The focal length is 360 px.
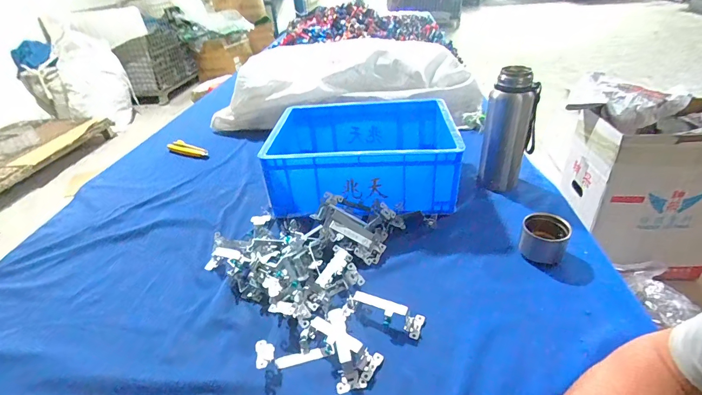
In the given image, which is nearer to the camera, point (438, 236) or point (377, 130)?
point (438, 236)

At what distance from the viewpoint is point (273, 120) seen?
102.6 cm

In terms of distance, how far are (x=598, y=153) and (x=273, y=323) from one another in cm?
110.6

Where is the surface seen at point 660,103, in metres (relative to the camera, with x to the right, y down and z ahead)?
(0.976, -0.296, 1.140)

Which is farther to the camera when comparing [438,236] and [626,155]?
[626,155]

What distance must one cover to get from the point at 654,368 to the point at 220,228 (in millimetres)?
616

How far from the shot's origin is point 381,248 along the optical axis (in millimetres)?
571

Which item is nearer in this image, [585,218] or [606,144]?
[606,144]

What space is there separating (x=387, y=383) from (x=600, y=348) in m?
0.252

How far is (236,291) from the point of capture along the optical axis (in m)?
0.528

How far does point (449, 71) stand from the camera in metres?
0.970

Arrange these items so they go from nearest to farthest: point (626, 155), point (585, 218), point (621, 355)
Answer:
point (621, 355) → point (626, 155) → point (585, 218)

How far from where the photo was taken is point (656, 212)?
110.9cm

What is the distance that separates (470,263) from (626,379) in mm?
249

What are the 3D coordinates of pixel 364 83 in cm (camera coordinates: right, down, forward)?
(3.8, -31.3, 98.9)

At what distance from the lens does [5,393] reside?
1.412 ft

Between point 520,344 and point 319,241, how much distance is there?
293 millimetres

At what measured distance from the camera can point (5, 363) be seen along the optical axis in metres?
0.463

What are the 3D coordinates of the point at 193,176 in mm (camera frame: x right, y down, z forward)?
(-367, -50, 845)

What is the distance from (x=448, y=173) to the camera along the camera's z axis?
59.2 cm

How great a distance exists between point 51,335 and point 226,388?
0.943 feet

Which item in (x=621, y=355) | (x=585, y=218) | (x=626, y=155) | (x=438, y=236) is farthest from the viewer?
(x=585, y=218)

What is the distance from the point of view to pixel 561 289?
1.642 feet
